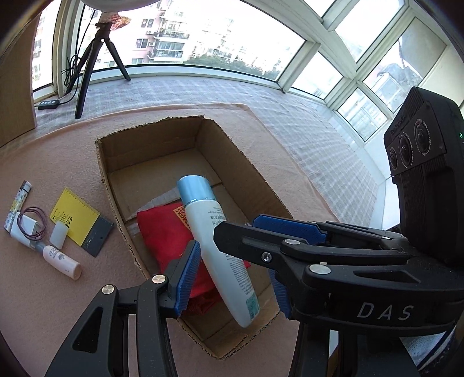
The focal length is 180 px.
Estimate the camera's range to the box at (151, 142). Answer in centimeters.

That's 21.9cm.

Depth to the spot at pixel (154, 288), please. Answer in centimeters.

About 6.9cm from the camera.

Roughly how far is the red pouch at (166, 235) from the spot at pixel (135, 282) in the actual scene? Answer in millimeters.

Best guess: 73mm.

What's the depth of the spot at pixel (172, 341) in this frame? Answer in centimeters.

It's about 13.8cm away.

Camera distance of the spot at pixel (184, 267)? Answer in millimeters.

87mm or so.

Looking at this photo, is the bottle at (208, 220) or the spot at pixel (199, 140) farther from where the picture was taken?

I'd go with the spot at pixel (199, 140).

